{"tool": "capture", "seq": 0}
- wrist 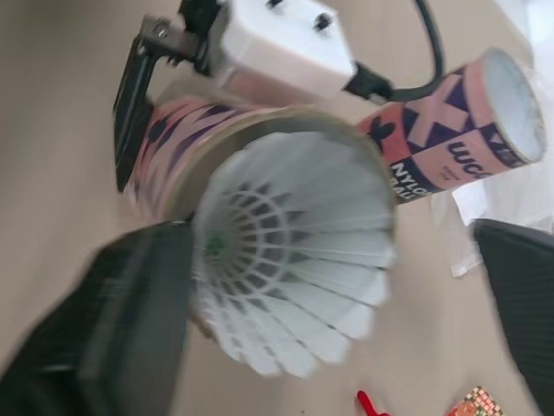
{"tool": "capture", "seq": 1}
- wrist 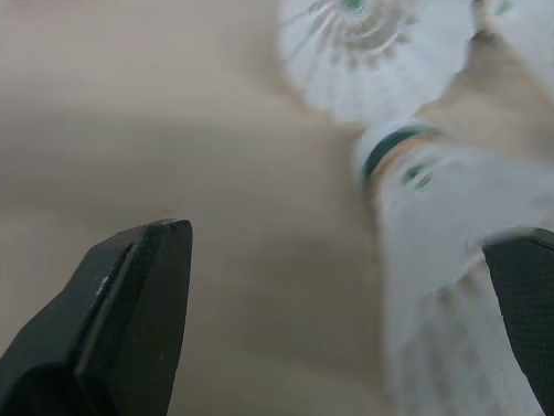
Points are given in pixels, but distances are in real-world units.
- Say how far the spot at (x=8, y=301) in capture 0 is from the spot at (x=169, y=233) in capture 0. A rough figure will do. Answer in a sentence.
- The spot at (x=169, y=233) in capture 0 lies at a distance from the spot at (x=8, y=301) in capture 0 of about 0.15 meters.
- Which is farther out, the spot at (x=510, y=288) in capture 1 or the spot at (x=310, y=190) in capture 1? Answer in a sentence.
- When the spot at (x=510, y=288) in capture 1 and the spot at (x=310, y=190) in capture 1 are compared by camera distance, the farther is the spot at (x=310, y=190) in capture 1.
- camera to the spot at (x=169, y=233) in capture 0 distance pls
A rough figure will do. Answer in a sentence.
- The z-distance from the camera to the spot at (x=169, y=233) in capture 0 is 0.08 meters.
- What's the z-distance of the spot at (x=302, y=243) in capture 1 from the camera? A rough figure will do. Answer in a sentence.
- Measured from the camera, the spot at (x=302, y=243) in capture 1 is 0.12 meters away.
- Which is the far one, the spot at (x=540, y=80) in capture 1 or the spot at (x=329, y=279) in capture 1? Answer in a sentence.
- Of the spot at (x=540, y=80) in capture 1 and the spot at (x=329, y=279) in capture 1, the more remote from the camera is the spot at (x=540, y=80) in capture 1.
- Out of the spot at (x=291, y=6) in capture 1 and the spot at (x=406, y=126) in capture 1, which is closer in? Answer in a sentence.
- Of the spot at (x=406, y=126) in capture 1 and the spot at (x=291, y=6) in capture 1, the one nearer the lens is the spot at (x=406, y=126) in capture 1.
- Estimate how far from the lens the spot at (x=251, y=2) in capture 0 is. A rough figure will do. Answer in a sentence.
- The camera sees the spot at (x=251, y=2) in capture 0 at a depth of 0.14 meters.
